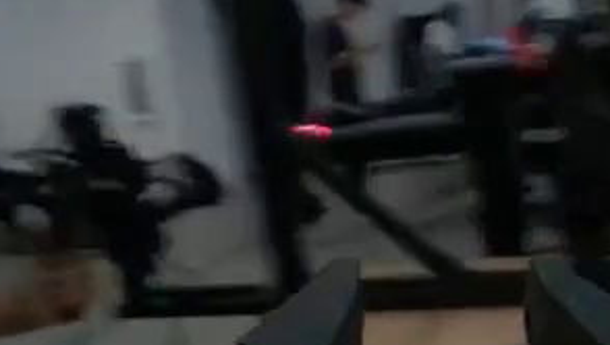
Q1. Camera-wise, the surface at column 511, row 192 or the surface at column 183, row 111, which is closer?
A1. surface at column 511, row 192

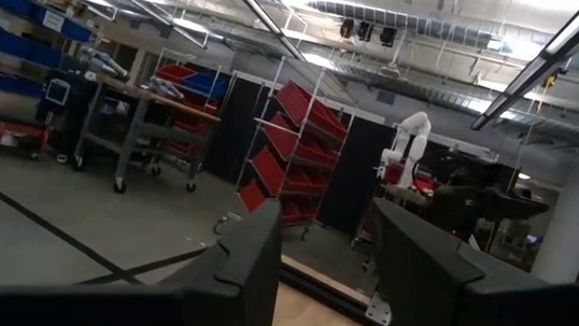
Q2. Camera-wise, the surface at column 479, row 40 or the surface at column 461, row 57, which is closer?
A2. surface at column 479, row 40

